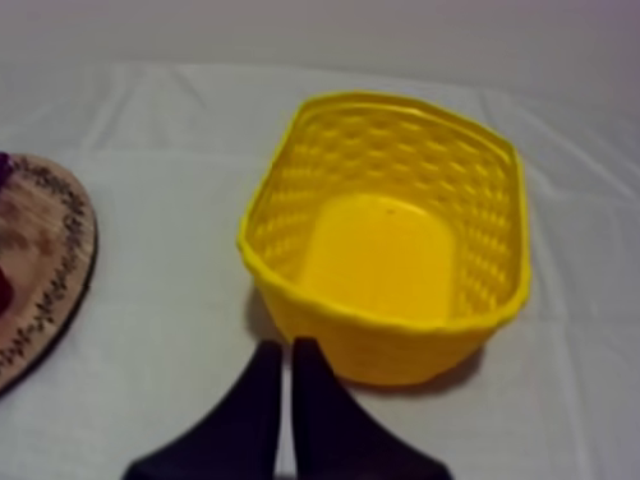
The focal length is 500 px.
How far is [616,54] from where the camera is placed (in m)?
0.591

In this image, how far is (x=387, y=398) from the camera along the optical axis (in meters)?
0.339

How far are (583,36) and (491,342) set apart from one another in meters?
0.477

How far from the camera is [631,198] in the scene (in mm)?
520

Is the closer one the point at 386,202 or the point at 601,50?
the point at 386,202

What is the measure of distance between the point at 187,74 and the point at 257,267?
0.418m

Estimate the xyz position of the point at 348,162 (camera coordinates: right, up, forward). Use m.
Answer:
(0.025, 0.069, 0.443)

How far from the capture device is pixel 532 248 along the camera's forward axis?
17.59 inches

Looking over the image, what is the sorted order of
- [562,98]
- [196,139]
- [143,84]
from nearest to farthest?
[196,139] < [143,84] < [562,98]

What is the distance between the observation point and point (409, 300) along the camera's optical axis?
1.295ft

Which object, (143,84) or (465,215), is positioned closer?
(465,215)

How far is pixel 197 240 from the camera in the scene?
42.1cm

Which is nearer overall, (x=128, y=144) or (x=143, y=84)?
(x=128, y=144)

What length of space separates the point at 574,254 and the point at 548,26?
1.090 feet

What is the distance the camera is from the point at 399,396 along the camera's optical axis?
34.1cm

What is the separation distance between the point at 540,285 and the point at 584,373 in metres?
0.093

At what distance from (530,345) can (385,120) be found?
0.738 ft

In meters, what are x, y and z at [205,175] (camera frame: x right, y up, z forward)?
(-0.112, 0.063, 0.476)

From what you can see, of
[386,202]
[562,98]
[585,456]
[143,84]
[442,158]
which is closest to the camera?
[585,456]

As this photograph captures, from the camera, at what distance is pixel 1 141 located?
1.622 feet

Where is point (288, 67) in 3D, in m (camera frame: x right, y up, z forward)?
(-0.041, 0.227, 0.625)

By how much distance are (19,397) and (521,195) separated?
396mm

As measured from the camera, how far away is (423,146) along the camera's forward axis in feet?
1.394
